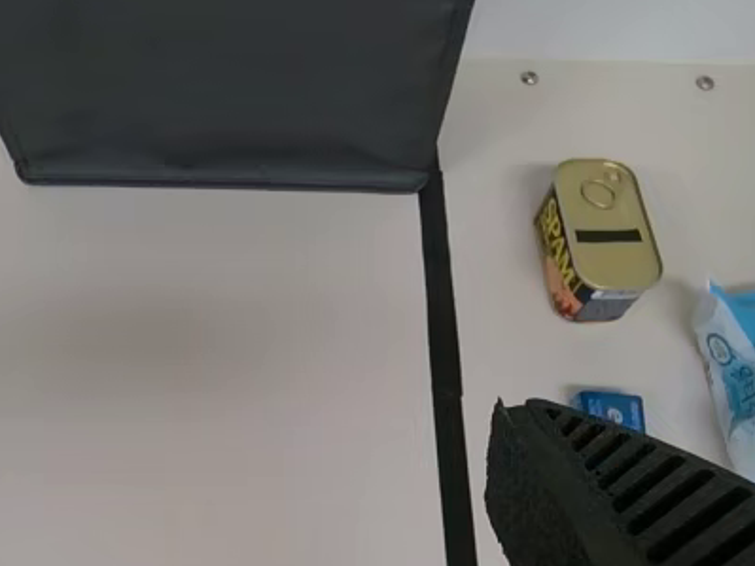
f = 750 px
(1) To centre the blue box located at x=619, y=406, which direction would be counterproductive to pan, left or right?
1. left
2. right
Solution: 1.
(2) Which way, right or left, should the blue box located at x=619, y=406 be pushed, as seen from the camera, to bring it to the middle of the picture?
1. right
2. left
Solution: 2.
